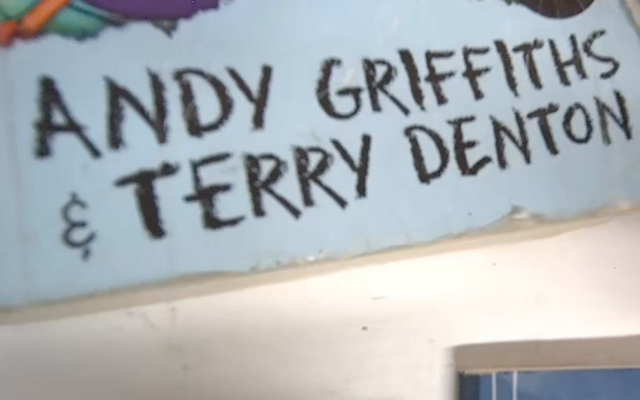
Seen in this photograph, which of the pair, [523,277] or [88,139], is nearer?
[88,139]

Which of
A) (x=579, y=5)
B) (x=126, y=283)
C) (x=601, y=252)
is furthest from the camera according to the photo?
(x=601, y=252)

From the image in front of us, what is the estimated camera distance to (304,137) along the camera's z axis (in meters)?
0.082

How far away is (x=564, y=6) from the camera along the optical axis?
0.097m

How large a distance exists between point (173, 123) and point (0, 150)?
2.2cm

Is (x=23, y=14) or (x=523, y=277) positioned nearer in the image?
(x=23, y=14)

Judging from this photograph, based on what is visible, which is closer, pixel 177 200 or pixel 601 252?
pixel 177 200

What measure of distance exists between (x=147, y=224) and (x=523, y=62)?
0.078 m

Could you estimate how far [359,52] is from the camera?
0.089 m

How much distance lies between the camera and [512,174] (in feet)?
0.279

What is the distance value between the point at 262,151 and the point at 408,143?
26mm

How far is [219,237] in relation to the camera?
76 millimetres

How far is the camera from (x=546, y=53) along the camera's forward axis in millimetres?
94

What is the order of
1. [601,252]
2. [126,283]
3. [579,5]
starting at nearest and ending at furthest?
1. [126,283]
2. [579,5]
3. [601,252]

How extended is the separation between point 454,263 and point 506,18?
0.054 m

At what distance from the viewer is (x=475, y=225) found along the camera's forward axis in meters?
0.081

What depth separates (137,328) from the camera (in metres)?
0.092

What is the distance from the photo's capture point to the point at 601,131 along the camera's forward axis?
0.291ft

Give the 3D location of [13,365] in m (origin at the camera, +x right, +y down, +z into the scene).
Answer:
(-0.050, 0.027, 0.087)

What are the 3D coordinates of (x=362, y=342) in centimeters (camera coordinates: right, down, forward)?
(1.0, 3.0, 9.9)

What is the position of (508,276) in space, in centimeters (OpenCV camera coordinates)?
(5.1, 1.9, 11.0)

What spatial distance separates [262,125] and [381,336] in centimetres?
5.0

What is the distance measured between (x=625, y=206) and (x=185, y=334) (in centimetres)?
9.5
